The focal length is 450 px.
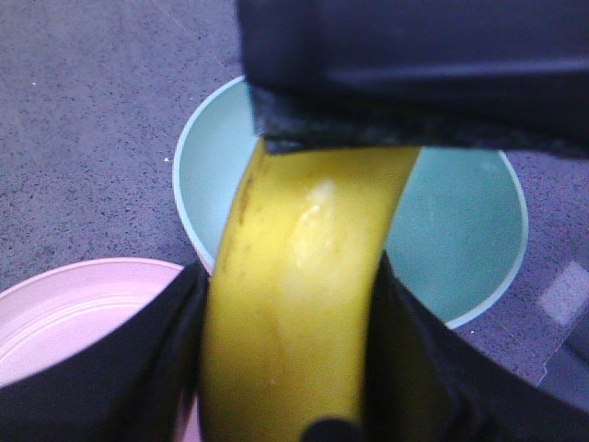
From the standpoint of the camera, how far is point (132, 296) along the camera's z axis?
28.4 cm

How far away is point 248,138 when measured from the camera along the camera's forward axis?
31.7 cm

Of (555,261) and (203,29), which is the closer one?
(555,261)

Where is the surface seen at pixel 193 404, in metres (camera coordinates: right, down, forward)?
(-0.025, 0.050, 0.111)

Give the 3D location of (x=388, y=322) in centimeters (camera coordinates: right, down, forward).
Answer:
(2.1, 2.7, 10.1)

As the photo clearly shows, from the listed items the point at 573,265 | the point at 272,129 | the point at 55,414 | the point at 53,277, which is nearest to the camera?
the point at 55,414

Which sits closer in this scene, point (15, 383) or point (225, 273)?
point (15, 383)

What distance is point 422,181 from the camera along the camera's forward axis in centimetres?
32.5

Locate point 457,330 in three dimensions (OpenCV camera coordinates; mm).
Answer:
(111, 88, 310)

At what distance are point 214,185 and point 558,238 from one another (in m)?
0.282

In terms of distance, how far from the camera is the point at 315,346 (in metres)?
0.096

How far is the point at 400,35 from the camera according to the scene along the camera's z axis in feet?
0.218

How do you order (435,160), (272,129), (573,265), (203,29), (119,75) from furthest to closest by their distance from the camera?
(203,29) > (119,75) > (573,265) > (435,160) > (272,129)

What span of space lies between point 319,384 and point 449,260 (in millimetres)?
205

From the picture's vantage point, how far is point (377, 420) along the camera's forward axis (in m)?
0.100

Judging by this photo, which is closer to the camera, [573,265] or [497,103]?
[497,103]

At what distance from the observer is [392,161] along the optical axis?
0.342ft

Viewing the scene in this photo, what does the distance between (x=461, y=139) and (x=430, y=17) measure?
2.3cm

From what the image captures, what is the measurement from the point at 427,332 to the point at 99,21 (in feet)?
1.623

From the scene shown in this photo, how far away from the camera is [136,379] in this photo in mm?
70

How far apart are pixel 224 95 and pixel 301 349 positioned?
0.216 m

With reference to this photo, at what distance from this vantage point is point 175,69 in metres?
0.441
